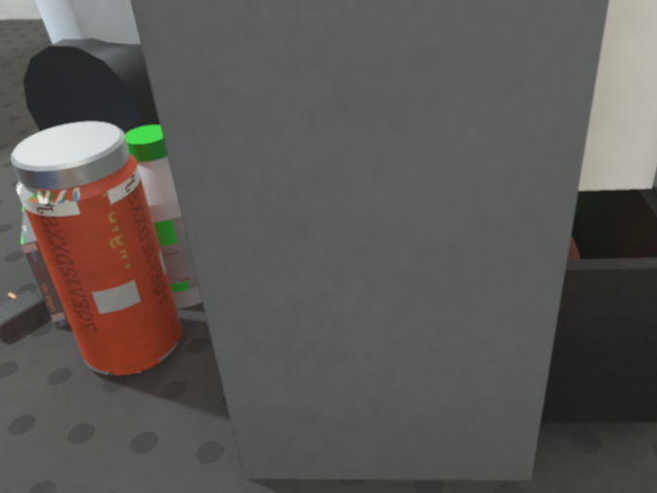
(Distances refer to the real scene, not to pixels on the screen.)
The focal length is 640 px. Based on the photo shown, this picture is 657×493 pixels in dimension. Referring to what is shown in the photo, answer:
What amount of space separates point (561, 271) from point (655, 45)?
90 mm

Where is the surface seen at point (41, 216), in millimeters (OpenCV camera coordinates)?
(-156, -16, 348)

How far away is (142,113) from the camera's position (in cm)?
46.9

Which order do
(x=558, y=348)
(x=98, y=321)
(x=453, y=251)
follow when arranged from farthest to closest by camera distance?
(x=98, y=321) > (x=558, y=348) > (x=453, y=251)

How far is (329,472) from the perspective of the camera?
13.31 inches

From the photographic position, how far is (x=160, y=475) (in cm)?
35.1

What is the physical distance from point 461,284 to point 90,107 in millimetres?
337

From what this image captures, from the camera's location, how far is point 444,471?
13.06 inches

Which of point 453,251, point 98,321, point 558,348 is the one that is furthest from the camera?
point 98,321

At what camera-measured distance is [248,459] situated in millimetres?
336

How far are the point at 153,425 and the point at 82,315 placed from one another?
7.9cm

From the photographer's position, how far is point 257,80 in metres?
0.220

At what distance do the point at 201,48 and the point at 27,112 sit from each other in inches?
28.68

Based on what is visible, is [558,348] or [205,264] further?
[558,348]

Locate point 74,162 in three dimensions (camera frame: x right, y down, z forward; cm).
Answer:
(-13.2, -4.4, 33.4)

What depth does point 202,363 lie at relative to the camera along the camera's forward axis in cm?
42.3

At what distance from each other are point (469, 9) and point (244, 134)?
8.8 cm

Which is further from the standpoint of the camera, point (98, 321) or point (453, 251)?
point (98, 321)

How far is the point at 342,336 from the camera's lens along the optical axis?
0.929 feet

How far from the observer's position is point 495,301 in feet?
0.875

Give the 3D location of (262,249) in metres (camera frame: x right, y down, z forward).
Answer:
(-0.027, 0.001, 0.260)

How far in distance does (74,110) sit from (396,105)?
1.121ft
